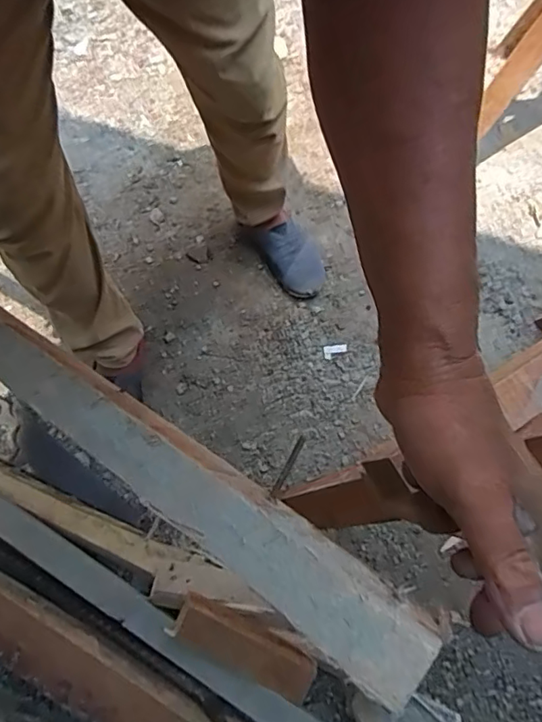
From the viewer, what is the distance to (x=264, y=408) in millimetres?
977

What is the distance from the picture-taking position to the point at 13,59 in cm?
50.9

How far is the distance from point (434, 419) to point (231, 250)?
0.957m

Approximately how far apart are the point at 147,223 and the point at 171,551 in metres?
0.710

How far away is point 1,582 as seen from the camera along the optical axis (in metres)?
0.788

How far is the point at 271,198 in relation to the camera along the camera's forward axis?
1000mm

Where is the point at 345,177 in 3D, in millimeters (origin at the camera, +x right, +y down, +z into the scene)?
(39, -99, 295)

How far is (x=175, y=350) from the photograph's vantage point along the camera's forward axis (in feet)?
3.336

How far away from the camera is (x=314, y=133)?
53.03 inches

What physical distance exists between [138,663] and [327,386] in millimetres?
558

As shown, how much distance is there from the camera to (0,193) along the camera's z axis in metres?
0.566

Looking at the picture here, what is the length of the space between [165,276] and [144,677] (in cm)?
73.1

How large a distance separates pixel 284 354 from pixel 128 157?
65.2cm

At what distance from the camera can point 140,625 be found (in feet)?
2.454

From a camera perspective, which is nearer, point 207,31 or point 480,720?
point 207,31

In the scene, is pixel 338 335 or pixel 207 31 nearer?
pixel 207 31

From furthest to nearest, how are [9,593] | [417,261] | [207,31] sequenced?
[9,593] → [207,31] → [417,261]

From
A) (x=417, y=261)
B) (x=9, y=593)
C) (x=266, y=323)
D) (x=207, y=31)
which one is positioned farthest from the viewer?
(x=266, y=323)

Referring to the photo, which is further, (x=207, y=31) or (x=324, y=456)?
(x=324, y=456)

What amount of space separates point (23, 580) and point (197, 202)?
854 millimetres

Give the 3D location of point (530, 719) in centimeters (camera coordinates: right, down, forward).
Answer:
(38.6, 53.8, 80.9)

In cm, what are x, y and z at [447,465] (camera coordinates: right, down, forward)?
(7.6, 4.6, 23.5)

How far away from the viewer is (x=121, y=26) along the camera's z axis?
1537 mm
